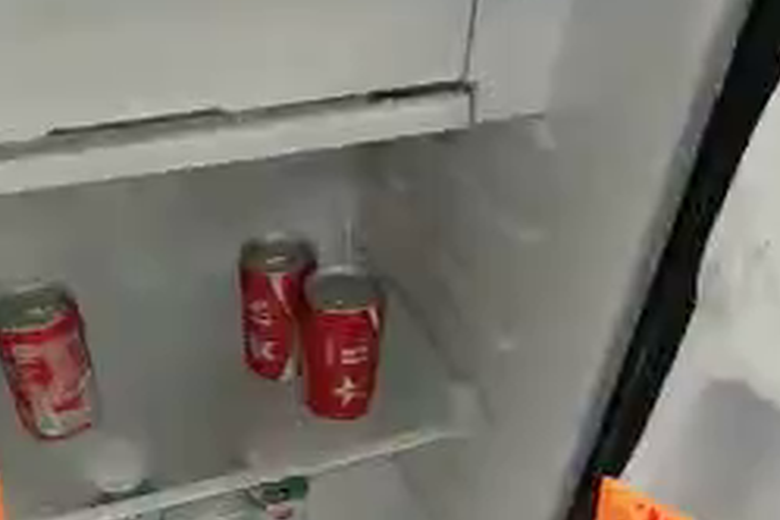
**narrower than 91 millimetres, the lone red can @ (x=45, y=361)?**
yes

**How big is the lone red can @ (x=45, y=361) along its longest side? No need to be exact. Write numbers in words.**
one hundred nine millimetres

**Estimate the distance between the camera and the lone red can @ (x=45, y=361). No need to be exact. Write numbers in words.**
four hundred ninety-five millimetres

